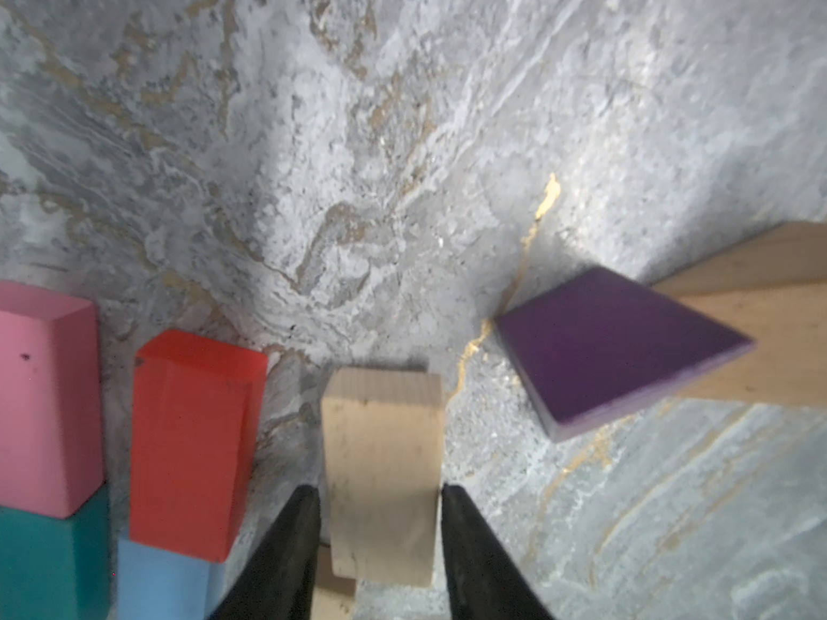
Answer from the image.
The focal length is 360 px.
- gripper line-up move for the pink block @ <20, 333>: 87 mm left and 43 mm up
- fingertip approach offset of the pink block @ <20, 333>: 12 mm
- hand lateral shift for the red block @ <198, 389>: 45 mm left
- end effector aim correction toward the teal block @ <48, 554>: 102 mm left and 25 mm down
- gripper-closest of the purple block @ <605, 344> and the wood block @ <384, 420>: the wood block
- the red block @ <198, 389> ahead of fingertips along the approach axis: 8 mm
